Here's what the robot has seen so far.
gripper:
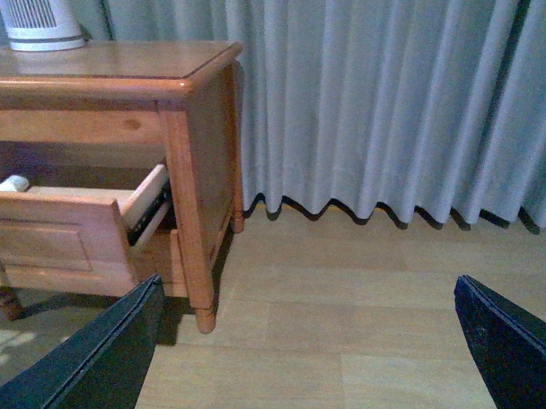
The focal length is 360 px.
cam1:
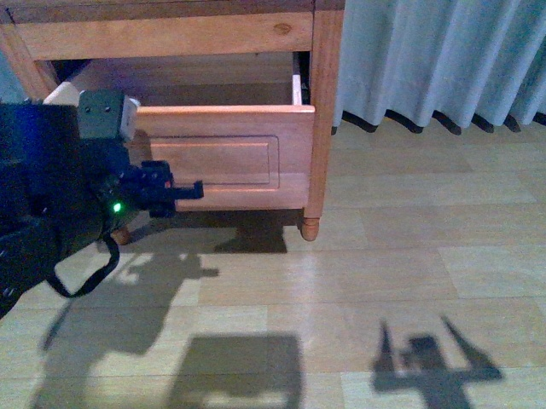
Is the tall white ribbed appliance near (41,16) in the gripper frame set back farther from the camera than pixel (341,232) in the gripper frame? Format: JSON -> {"answer": false}
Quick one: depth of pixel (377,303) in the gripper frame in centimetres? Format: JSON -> {"answer_cm": 80.9}
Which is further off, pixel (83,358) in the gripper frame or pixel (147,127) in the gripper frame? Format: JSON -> {"answer": "pixel (147,127) in the gripper frame"}
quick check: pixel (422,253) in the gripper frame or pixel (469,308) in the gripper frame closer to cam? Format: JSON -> {"answer": "pixel (469,308) in the gripper frame"}
